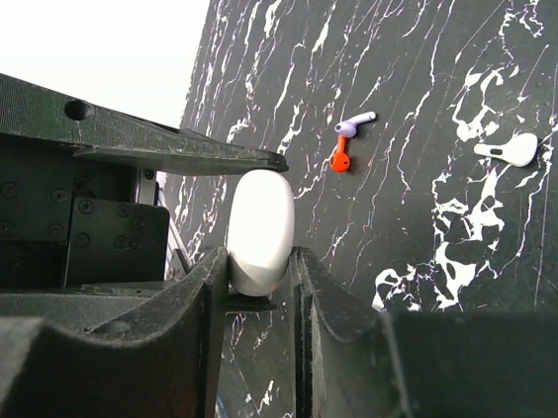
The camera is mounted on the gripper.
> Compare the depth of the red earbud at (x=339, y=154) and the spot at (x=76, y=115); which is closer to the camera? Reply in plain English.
the spot at (x=76, y=115)
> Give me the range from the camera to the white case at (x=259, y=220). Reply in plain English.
It's 138 millimeters away.
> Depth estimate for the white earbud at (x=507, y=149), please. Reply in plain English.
Maybe 192 millimeters.
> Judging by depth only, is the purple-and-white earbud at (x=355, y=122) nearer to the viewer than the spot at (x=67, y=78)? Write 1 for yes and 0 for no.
1
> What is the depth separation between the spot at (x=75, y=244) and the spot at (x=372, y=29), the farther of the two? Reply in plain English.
Around 131 millimeters deeper.
